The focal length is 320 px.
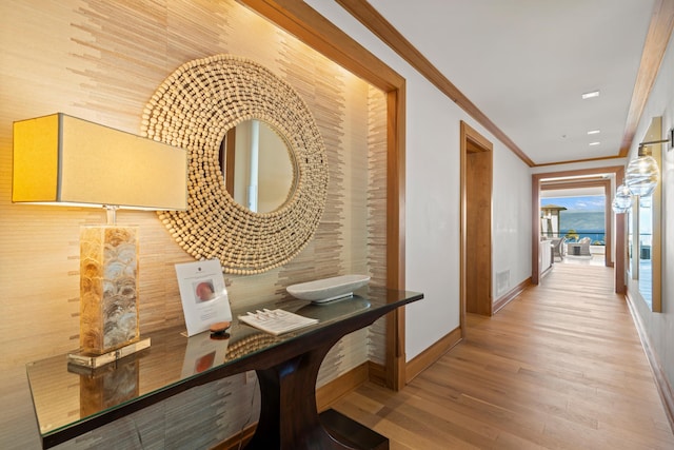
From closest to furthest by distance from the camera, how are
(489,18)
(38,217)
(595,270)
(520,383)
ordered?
(38,217), (489,18), (520,383), (595,270)

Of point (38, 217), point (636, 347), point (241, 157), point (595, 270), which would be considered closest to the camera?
point (38, 217)

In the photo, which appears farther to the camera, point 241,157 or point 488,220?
point 488,220

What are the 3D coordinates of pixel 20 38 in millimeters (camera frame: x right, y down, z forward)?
(-1014, -597, 1017)

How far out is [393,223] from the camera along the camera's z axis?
2.37m

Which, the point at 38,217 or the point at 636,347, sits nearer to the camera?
the point at 38,217

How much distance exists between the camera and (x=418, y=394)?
2.31m

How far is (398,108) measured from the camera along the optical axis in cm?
240

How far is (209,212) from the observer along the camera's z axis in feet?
4.83

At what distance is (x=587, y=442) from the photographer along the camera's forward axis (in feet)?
5.90

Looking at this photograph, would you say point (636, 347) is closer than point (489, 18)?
No

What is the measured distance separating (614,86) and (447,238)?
2118 millimetres

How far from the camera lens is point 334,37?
1.84 metres

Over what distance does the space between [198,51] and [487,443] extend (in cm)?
255

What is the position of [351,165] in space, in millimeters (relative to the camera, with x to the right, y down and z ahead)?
(107, -442, 2377)

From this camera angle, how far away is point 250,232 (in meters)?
1.65

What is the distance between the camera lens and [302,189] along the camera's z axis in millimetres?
1926

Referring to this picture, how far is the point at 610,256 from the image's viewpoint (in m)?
9.44

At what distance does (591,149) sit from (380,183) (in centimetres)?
497

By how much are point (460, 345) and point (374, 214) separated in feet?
5.92

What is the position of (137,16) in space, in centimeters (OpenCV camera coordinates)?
(-80, -84, 127)

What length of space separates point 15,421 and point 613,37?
3.76 metres

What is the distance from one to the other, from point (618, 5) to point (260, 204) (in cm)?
245
